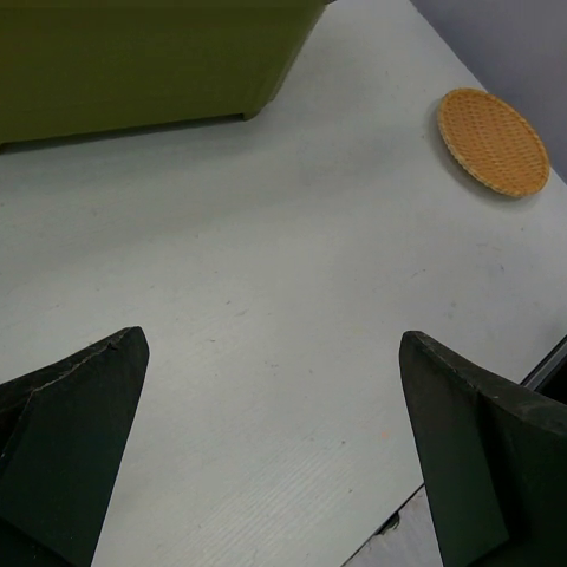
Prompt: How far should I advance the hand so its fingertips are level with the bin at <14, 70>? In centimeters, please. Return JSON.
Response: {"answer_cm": 22}

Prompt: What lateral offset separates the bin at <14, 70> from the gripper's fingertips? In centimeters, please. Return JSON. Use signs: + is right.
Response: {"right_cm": -18}

